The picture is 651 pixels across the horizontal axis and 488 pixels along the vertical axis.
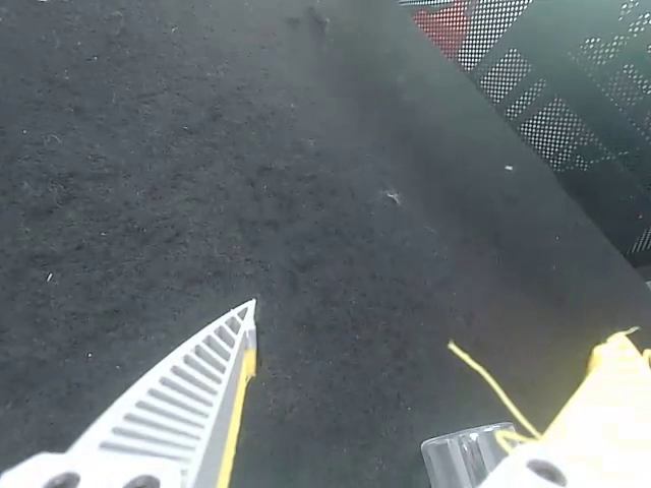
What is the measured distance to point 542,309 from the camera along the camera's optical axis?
0.316 m

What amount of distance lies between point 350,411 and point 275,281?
0.070 metres

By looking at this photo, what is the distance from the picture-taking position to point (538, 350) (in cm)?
29.2

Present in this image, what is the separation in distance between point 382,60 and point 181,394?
1.206 feet

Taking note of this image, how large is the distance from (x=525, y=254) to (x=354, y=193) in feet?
0.477

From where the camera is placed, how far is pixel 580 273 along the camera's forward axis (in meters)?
0.361

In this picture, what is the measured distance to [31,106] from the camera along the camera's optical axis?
0.724 feet

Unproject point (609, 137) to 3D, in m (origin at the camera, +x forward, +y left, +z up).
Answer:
(0.574, -0.367, 0.124)

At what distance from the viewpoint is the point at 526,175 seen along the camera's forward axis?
0.405 m

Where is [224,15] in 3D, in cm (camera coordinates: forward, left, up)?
(32.7, 6.3, 15.7)

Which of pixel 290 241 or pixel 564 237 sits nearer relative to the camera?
pixel 290 241

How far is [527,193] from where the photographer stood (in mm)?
389

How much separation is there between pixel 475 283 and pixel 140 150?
215 millimetres

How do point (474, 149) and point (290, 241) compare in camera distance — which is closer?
point (290, 241)

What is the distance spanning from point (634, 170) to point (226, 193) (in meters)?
0.550

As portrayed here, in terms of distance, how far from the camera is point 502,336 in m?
0.284

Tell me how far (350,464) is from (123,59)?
242 millimetres

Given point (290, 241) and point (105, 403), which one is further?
point (290, 241)

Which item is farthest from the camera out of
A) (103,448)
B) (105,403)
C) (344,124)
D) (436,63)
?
(436,63)

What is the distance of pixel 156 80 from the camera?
26.5 centimetres

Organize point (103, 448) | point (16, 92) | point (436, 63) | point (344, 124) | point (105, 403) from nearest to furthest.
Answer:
point (103, 448) < point (105, 403) < point (16, 92) < point (344, 124) < point (436, 63)

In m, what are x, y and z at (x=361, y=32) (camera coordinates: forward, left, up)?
(0.409, -0.042, 0.182)

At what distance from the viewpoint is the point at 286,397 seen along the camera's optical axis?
0.202 m
